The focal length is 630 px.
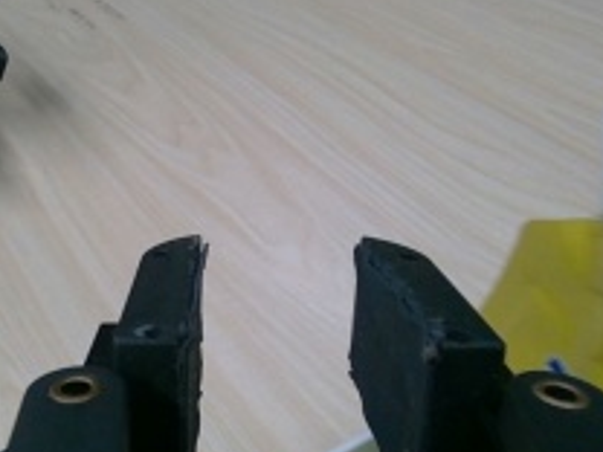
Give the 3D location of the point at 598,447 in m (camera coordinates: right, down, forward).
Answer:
(0.028, 0.021, 0.064)

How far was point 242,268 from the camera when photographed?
13.70 inches

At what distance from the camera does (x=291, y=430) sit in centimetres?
28.4

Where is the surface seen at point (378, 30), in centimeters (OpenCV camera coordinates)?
(5.5, -14.6, 48.5)

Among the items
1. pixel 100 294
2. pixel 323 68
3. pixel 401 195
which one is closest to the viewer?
pixel 100 294

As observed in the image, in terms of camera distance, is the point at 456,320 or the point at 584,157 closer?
the point at 456,320

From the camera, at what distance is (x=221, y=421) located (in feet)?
0.949

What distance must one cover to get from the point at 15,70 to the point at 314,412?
0.393m

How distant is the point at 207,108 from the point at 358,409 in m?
0.245

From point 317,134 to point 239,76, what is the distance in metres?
0.091

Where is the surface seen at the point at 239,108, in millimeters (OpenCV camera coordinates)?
(-44, -82, 440)

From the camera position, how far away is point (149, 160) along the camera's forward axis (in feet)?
1.357

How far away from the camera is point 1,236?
0.381 m

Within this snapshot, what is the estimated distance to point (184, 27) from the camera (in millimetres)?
518

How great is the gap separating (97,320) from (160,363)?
0.921 feet

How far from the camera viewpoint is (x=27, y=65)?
51.0 centimetres

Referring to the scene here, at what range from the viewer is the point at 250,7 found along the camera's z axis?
0.526 meters

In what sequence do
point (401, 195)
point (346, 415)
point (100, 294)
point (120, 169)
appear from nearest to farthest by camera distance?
point (346, 415) → point (100, 294) → point (401, 195) → point (120, 169)

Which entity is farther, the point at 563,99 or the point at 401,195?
the point at 563,99

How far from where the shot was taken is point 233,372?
306mm

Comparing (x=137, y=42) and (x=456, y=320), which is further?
(x=137, y=42)

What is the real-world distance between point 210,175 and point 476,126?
167 mm

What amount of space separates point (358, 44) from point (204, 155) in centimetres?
14.9
